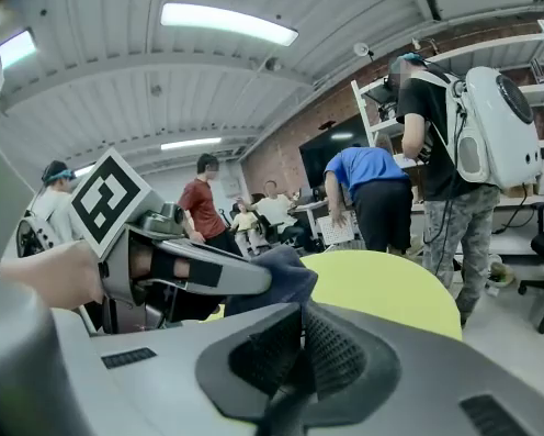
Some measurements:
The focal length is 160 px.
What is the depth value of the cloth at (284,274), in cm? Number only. 16.8
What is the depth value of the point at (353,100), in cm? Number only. 209.2
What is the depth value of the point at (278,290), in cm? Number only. 16.1
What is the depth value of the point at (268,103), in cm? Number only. 329.6
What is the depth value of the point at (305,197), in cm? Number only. 296.8
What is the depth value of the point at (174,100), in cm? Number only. 242.8
